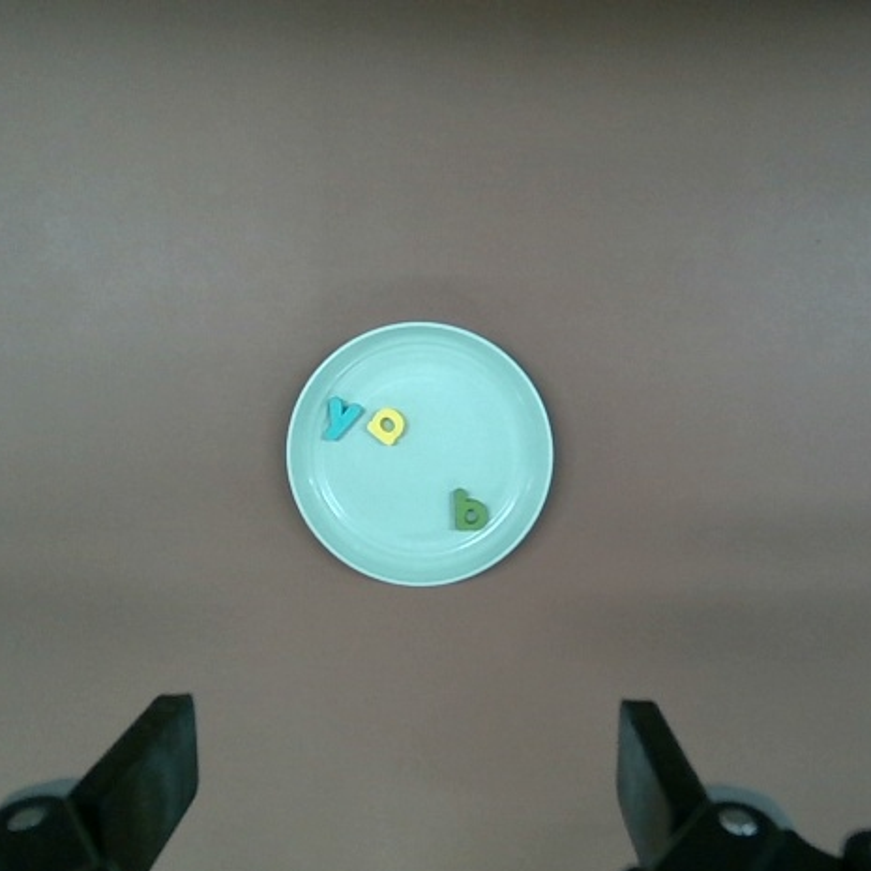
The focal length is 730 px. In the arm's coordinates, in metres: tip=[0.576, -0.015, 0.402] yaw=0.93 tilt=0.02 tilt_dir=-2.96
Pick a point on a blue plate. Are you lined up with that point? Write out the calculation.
Blue plate: at (422, 495)
Spot straight below the gripper: (452, 478)
Error right in the picture ≈ -0.023 m
Error up in the picture ≈ -0.014 m
Picture right, in the arm's axes = (cos(yaw), sin(yaw)) = (cos(0.93), sin(0.93)) = (0.598, 0.802)
Picture up, in the arm's axes = (-sin(yaw), cos(yaw)) = (-0.802, 0.598)
Move = error right × picture right + error up × picture up = -0.023 × (0.598, 0.802) + (-0.014) × (-0.802, 0.598) = (-0.003, -0.027) m
New position = tip + move = (0.576, -0.015) + (-0.003, -0.027) = (0.573, -0.042) m
Distance to move = √((-0.003)² + (-0.027)²) = 0.027 m
Lined up (within 0.02 m)? 0.027 ≥ 0.02, so no
